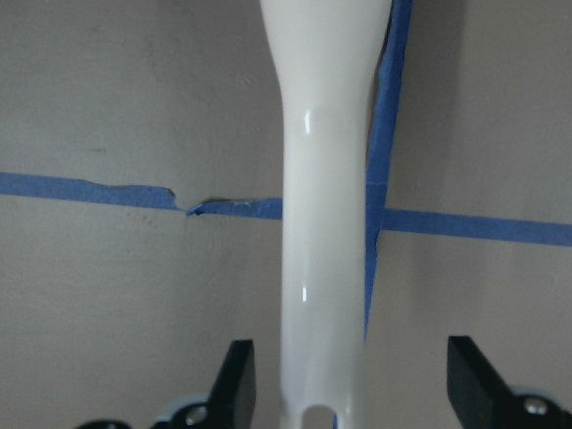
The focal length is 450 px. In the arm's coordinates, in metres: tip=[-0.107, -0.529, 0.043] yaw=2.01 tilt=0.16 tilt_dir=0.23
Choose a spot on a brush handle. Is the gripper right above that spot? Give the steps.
Brush handle: pixel (325, 7)
Spot straight below the gripper: (349, 359)
Error right in the picture ≈ -0.005 m
Error up in the picture ≈ 0.114 m
Picture right, in the arm's axes = (cos(yaw), sin(yaw)) = (cos(2.01), sin(2.01)) = (-0.425, 0.905)
Picture up, in the arm's axes = (-sin(yaw), cos(yaw)) = (-0.905, -0.425)
Move = error right · picture right + error up · picture up = -0.005 · (-0.425, 0.905) + 0.114 · (-0.905, -0.425) = (-0.101, -0.053) m
New position = tip + move = (-0.107, -0.529) + (-0.101, -0.053) = (-0.208, -0.582) m
Distance to move = √((-0.101)² + (-0.053)²) = 0.114 m
Lined up (within 0.02 m)? 0.114 ≥ 0.02, so no
